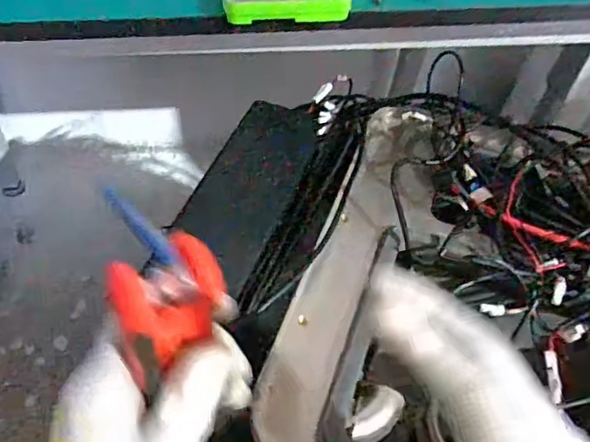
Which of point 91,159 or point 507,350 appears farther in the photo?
point 91,159

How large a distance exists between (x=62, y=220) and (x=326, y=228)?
3.456 ft

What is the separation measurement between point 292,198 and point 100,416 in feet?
1.000

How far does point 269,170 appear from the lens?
20.70 inches

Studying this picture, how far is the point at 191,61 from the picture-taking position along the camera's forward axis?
4.104 ft

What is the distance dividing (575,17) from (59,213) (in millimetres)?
1165

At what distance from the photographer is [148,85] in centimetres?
127.0

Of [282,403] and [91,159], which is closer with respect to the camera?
[282,403]

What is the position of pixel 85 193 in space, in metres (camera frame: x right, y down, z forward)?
(-0.518, -0.070, 1.352)

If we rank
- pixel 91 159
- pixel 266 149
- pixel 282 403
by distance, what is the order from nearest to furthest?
pixel 282 403 < pixel 266 149 < pixel 91 159

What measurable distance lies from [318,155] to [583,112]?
0.316 meters

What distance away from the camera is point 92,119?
128.1 cm

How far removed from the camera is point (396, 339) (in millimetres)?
227

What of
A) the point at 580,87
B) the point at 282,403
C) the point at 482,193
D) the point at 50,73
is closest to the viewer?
the point at 282,403

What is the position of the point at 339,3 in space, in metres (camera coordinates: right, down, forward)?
(0.033, -0.166, 0.423)

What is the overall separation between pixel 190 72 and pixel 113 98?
19.1 centimetres

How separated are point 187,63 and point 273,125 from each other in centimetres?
76.7

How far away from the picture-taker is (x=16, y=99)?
3.894 feet

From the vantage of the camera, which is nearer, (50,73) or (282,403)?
(282,403)

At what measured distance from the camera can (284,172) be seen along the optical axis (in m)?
0.527

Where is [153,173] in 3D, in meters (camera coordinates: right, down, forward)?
(-0.354, -0.118, 1.373)

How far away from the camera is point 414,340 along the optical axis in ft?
0.740

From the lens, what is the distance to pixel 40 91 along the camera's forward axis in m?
1.205
